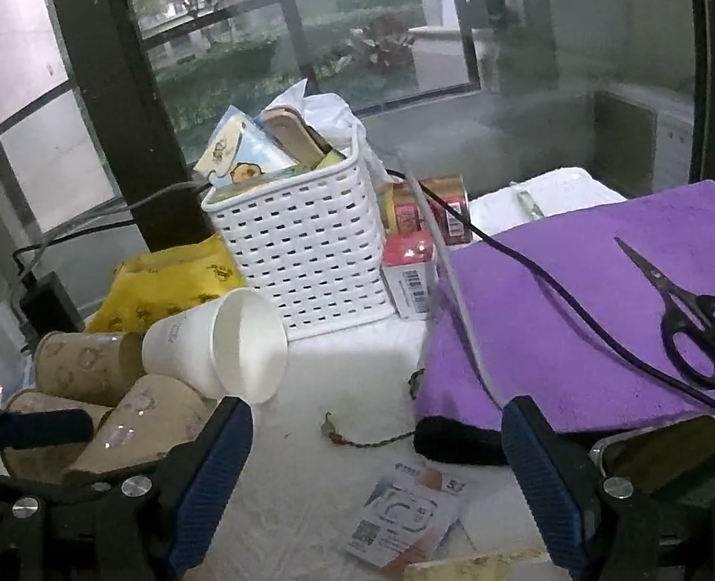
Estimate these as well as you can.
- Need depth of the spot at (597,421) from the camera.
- 15.6 cm
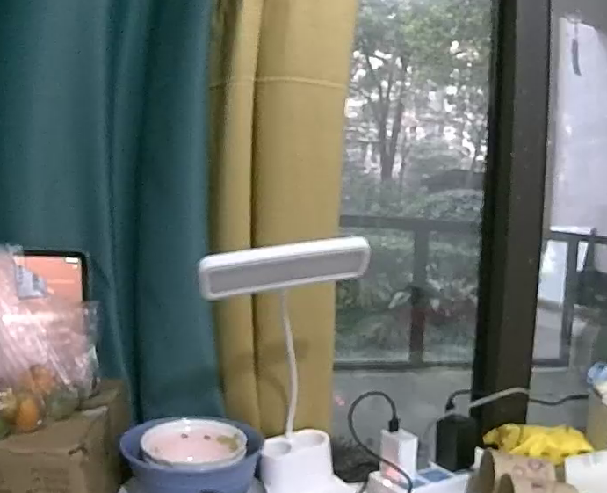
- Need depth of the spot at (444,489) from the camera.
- 59.3 cm
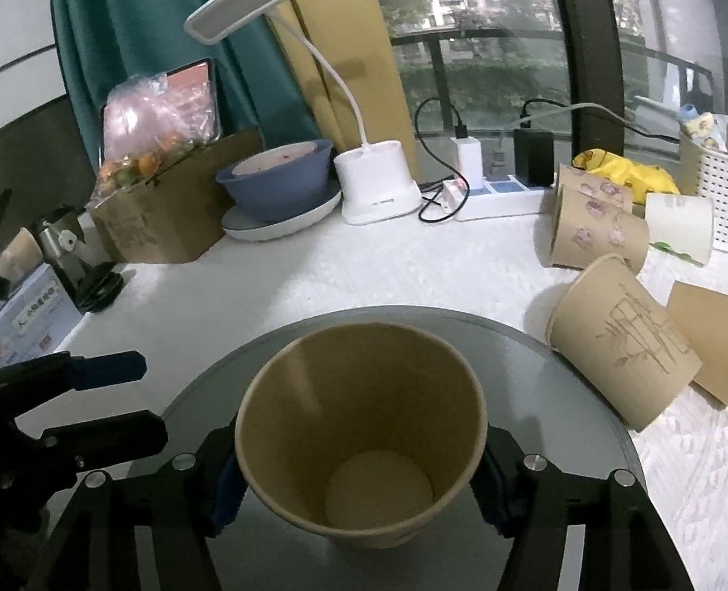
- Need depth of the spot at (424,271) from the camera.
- 29.3 cm
